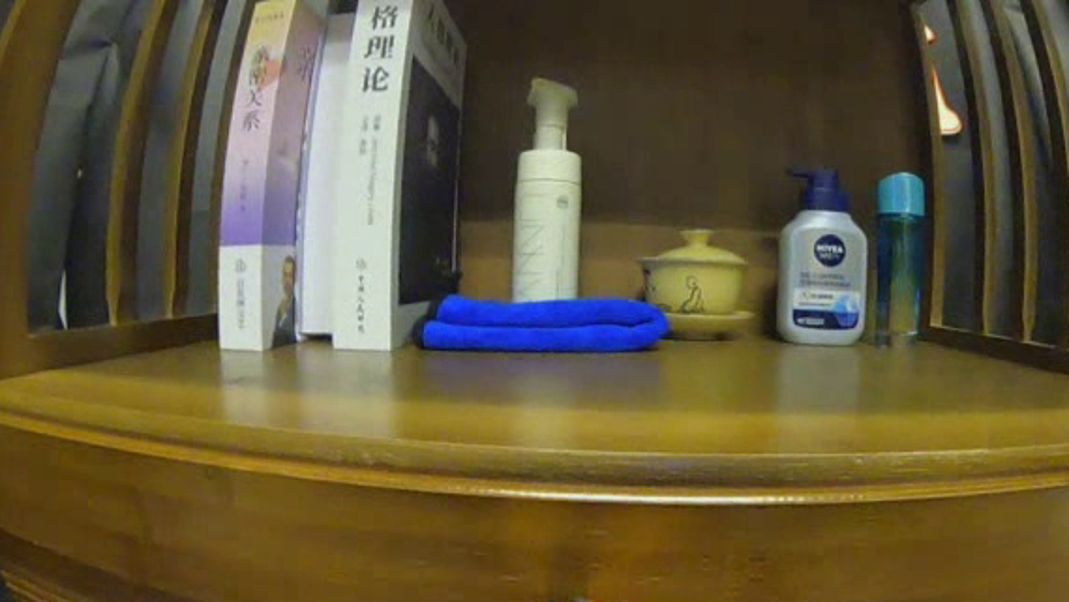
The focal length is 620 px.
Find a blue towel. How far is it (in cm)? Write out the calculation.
Position in the image: (464, 310)
Endpoints: (436, 310), (662, 315)
Apparent size = sqrt((662 - 436)^2 + (315 - 310)^2) = 226 px
Actual size: about 12.5 cm
Distance = focal length * actual size / apparent size = 620 * 12.5 / 226 = 34.3 cm
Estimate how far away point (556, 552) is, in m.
0.142
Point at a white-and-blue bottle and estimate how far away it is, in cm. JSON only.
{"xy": [822, 244], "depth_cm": 38.5}
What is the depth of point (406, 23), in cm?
28.7
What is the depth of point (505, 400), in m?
0.204
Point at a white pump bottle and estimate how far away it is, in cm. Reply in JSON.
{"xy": [546, 164], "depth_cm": 37.3}
